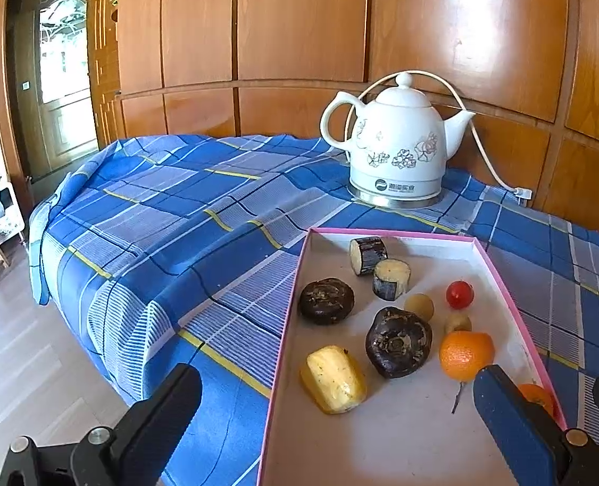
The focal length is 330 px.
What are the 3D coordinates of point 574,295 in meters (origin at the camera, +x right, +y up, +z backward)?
(0.320, -0.055, -0.279)

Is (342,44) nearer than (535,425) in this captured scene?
No

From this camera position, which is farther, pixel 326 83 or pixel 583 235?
pixel 326 83

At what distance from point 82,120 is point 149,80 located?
10.378 ft

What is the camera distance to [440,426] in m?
0.174

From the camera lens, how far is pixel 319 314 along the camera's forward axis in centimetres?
25.3

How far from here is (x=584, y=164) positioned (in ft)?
1.317

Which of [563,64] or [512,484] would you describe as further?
[563,64]

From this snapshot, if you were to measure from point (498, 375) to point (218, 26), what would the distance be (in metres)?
0.957

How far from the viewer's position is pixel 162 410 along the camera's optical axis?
7.8 cm

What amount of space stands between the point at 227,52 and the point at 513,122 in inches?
28.01

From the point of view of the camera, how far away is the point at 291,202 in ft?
1.460

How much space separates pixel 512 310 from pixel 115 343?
36.1 cm

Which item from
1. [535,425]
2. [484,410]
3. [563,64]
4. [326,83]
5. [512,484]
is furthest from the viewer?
[326,83]

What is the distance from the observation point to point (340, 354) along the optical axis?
19.6 centimetres

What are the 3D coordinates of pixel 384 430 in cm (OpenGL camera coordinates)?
(5.2, -11.9, -17.7)

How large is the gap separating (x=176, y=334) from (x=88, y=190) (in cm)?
54.2

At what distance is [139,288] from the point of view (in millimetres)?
305

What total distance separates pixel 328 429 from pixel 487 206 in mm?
437

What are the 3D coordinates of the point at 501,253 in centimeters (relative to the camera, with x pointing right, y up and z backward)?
(24.8, -0.9, -34.8)

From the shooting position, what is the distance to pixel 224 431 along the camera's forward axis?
0.193m

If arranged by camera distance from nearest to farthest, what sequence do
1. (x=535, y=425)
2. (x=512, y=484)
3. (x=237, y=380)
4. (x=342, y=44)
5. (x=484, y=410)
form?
(x=535, y=425)
(x=484, y=410)
(x=512, y=484)
(x=237, y=380)
(x=342, y=44)

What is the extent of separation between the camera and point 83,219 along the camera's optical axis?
0.486 m
